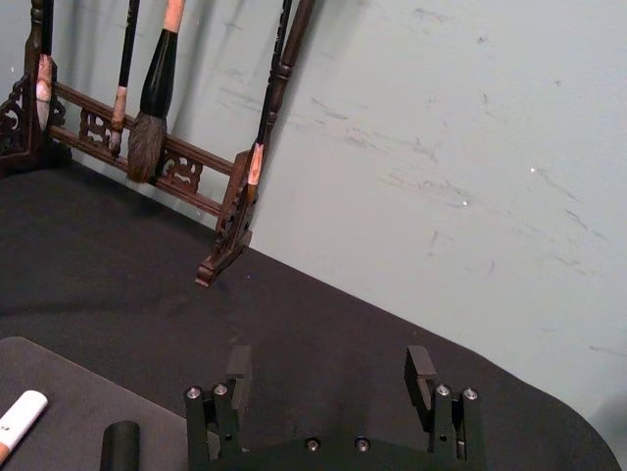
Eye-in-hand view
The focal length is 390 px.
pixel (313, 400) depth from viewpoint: 12 in
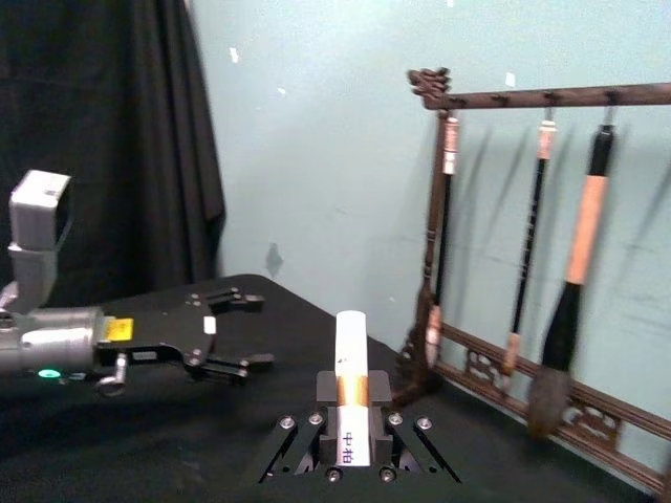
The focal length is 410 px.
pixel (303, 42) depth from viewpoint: 26 in
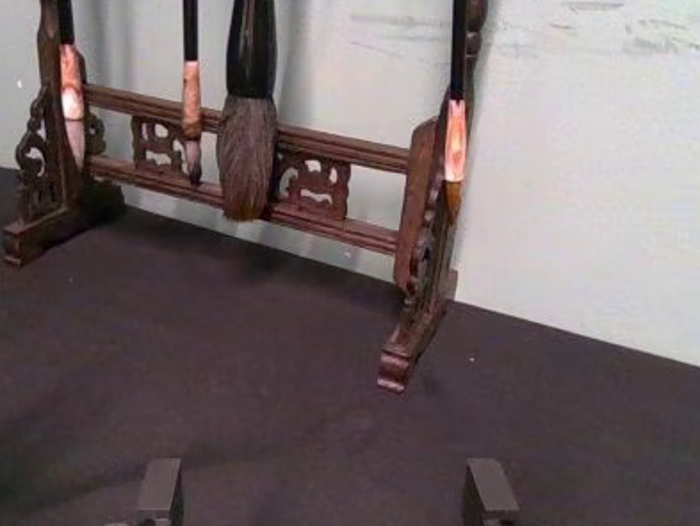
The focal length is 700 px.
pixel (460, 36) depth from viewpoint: 12 in
